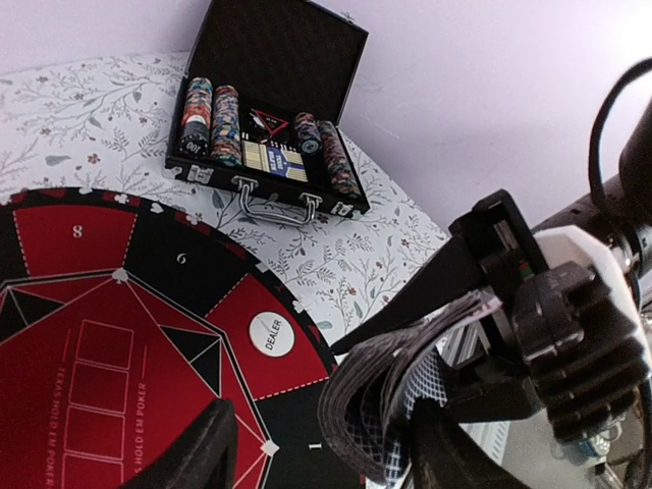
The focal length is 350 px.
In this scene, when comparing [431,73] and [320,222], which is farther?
[431,73]

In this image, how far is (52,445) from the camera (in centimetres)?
16.6

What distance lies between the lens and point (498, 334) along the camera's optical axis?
5.67 inches

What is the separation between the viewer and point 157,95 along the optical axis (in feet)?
1.511

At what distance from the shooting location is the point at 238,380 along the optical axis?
0.284 metres

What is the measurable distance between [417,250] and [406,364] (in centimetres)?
51.3

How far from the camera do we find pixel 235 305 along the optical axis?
1.084 feet

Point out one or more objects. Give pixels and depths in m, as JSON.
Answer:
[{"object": "white dealer disc", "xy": [271, 333], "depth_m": 0.332}]

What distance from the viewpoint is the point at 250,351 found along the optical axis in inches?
12.12

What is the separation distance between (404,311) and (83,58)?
0.597 metres

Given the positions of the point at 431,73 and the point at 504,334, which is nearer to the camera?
the point at 504,334

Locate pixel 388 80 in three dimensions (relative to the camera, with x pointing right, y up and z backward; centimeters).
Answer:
(13.8, 33.3, -66.6)

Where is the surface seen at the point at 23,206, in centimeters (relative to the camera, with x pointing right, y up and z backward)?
(-29.2, 3.3, -25.2)

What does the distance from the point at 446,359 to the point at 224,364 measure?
31.6cm

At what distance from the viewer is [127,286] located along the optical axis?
0.910 ft

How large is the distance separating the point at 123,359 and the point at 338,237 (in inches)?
12.64

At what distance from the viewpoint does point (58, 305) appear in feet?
0.752

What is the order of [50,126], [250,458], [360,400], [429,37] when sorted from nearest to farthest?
[360,400] → [250,458] → [50,126] → [429,37]
